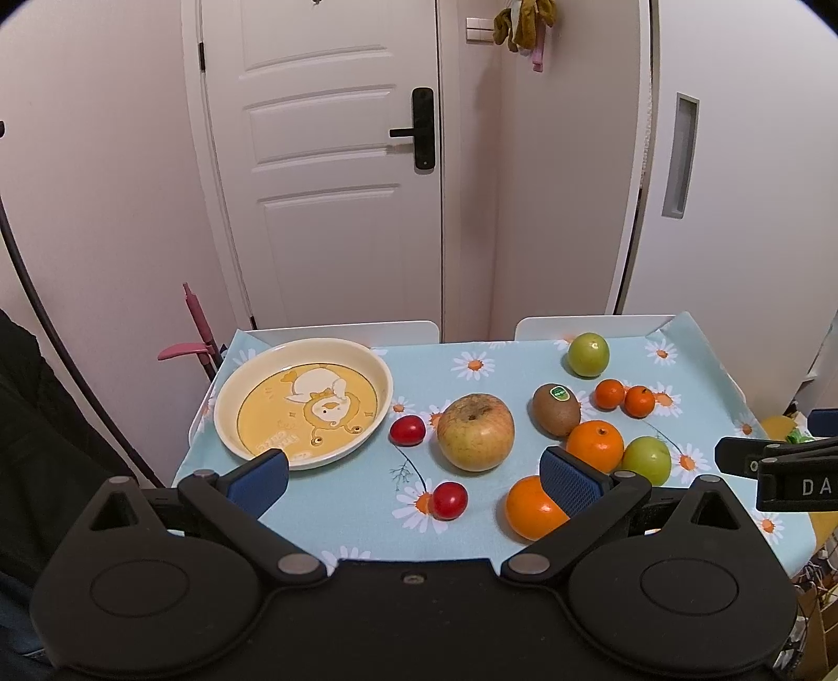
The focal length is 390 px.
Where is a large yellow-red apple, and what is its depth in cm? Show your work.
Pixel: (475, 431)
Edge pixels: (464, 396), (488, 469)
Apparent span = sqrt((488 - 464)**2 + (469 - 396)**2) = 77 px
Actual span ~ 7.1 cm
Depth = focal length * actual span / apparent span = 390 * 7.1 / 77 = 36.0 cm
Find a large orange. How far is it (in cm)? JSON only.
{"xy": [595, 443], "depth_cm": 33.0}
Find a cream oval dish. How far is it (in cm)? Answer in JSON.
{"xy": [309, 398], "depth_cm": 44.2}
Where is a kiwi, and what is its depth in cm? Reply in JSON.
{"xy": [557, 410], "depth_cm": 37.9}
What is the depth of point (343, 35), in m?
0.86
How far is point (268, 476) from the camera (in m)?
0.13
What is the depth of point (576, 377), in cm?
46.3
